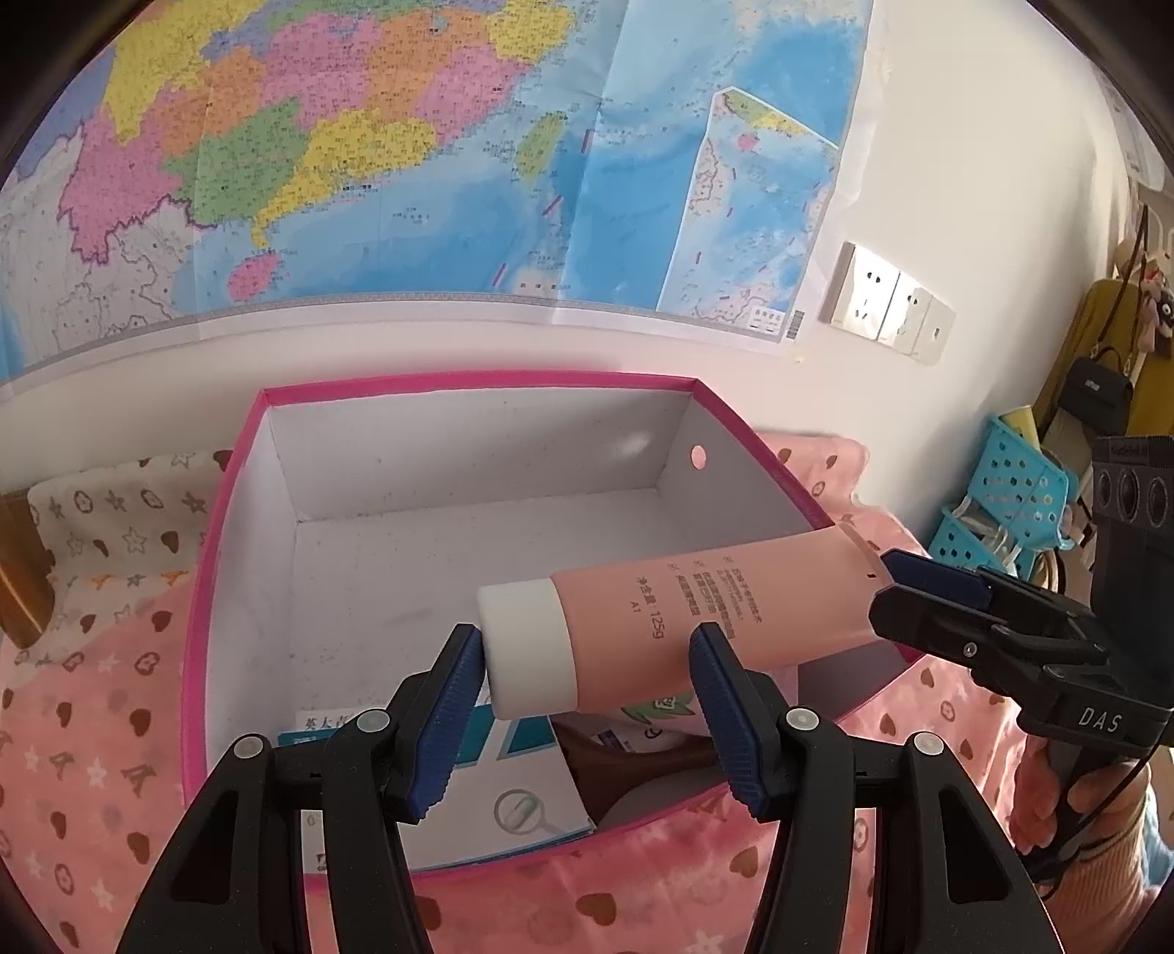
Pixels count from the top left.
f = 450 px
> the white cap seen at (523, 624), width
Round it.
Around 2 centimeters.
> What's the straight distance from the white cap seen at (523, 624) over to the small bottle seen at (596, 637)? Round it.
Around 2 centimeters.
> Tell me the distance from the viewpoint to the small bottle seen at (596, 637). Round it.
Around 12 centimeters.
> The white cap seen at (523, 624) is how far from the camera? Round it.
Around 12 centimeters.
